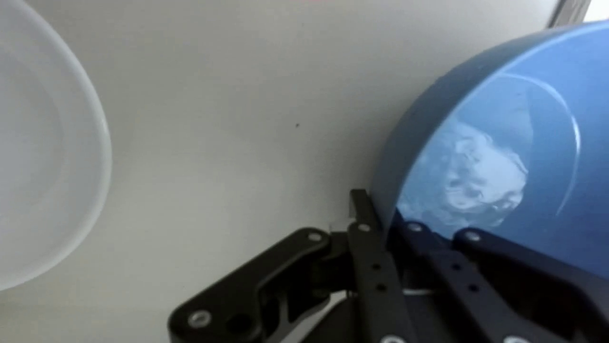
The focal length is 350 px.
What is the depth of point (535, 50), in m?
0.112
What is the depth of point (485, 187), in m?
0.198
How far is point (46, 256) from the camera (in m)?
0.148
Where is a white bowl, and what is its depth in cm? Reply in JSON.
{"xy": [102, 143], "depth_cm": 15.6}
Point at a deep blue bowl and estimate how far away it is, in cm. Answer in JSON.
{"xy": [590, 124], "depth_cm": 18.2}
